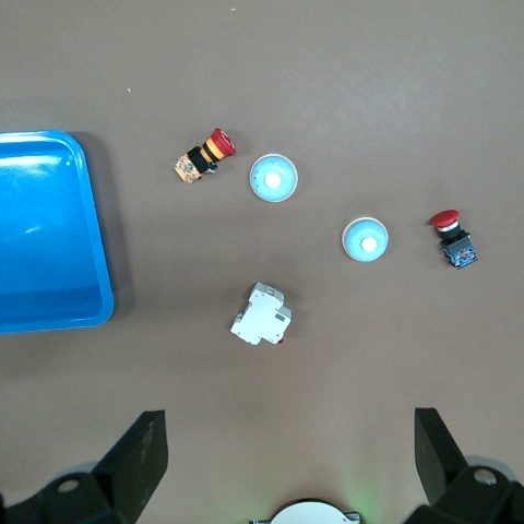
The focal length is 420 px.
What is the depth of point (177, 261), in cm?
60.2
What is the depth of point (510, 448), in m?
0.706
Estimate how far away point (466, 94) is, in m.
0.559
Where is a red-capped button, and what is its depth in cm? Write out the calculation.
Pixel: (448, 217)
Endpoints: (431, 224), (458, 213)
Apparent size = √((458 - 431)² + (224 - 213)²) = 29 px
True size ≈ 3.9 cm
Distance from the camera = focal length · true size / apparent size = 420 · 3.9 / 29 = 56.5 cm
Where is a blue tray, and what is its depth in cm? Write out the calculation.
Pixel: (37, 277)
Endpoints: (27, 132), (40, 330)
Apparent size = √((40 - 27)² + (330 - 132)²) = 198 px
True size ≈ 26.6 cm
Distance from the camera = focal length · true size / apparent size = 420 · 26.6 / 198 = 56.4 cm
